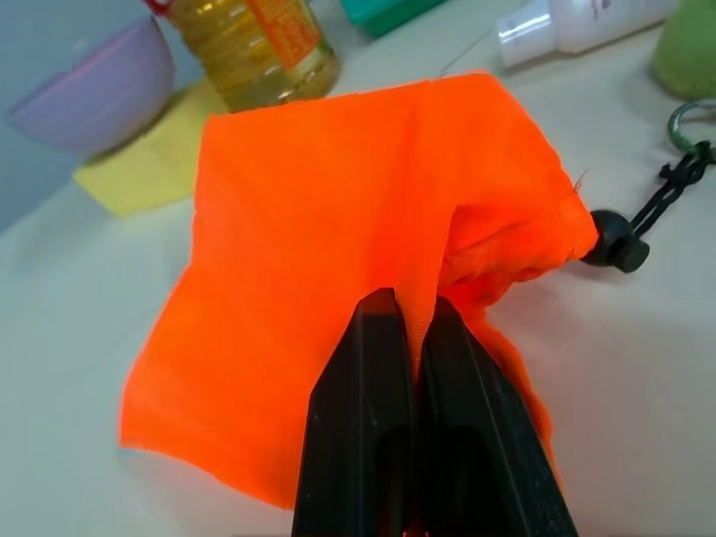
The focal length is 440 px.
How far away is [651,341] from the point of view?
0.381 ft

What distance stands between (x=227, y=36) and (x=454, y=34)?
0.16m

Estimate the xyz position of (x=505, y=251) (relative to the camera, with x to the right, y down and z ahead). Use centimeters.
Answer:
(3.3, -0.4, 9.7)

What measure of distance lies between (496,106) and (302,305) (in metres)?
0.07

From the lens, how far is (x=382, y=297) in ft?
0.27

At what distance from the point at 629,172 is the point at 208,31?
0.28m

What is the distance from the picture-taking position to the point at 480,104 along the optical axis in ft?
0.34

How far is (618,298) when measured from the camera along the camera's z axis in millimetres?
128

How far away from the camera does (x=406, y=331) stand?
7.4 cm

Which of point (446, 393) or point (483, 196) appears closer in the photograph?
point (446, 393)

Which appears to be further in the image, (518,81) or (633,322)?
(518,81)

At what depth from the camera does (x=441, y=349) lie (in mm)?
69

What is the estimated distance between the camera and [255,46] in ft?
1.02

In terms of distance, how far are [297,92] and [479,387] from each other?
316mm

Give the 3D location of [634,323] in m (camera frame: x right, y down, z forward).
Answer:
(0.077, 0.015, 0.121)

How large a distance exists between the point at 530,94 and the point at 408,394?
207 mm

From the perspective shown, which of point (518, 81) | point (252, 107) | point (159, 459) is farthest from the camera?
point (252, 107)

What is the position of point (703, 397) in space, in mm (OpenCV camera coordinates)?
(83, 31, 103)

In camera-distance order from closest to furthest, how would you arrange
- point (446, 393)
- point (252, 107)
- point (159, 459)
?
point (446, 393) < point (159, 459) < point (252, 107)

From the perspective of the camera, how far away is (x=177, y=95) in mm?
343

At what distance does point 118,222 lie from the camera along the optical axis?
1.216 feet

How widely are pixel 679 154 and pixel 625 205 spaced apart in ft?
0.10
